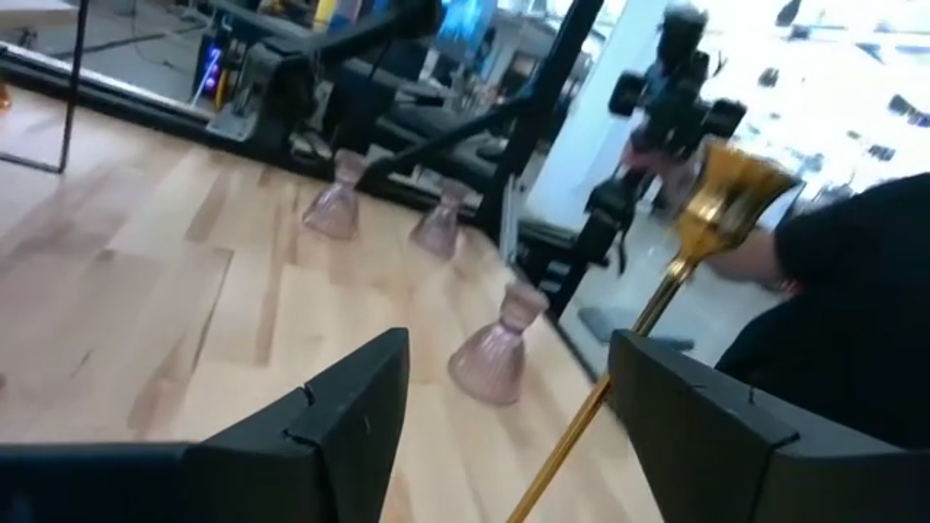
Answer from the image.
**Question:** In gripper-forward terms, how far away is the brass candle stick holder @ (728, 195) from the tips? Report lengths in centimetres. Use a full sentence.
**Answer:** In the pointing direction, the distance still to close between the jaws and the brass candle stick holder @ (728, 195) is 4.4 cm.

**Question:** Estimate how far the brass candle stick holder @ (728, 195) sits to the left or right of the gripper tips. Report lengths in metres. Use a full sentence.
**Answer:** Relative to the jaws, the side-to-side position of the brass candle stick holder @ (728, 195) is 0.068 m to the right.

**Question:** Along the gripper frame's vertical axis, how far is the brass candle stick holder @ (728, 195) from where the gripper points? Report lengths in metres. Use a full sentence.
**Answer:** For the arm to point straight at the brass candle stick holder @ (728, 195), its up/down shift in the tool frame is 0.027 m up.

